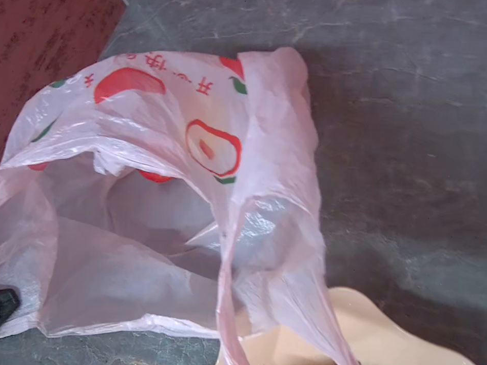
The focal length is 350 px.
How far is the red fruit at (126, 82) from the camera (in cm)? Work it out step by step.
Actual size ≈ 5.5 cm
Edges: (95, 87), (157, 78)
Apparent size = √((157 − 95)² + (87 − 78)²) = 63 px
Distance from the camera = focal length × actual size / apparent size = 350 × 5.5 / 63 = 30.6 cm
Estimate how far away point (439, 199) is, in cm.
33.0
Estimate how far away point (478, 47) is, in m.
0.361
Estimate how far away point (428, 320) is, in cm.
30.2
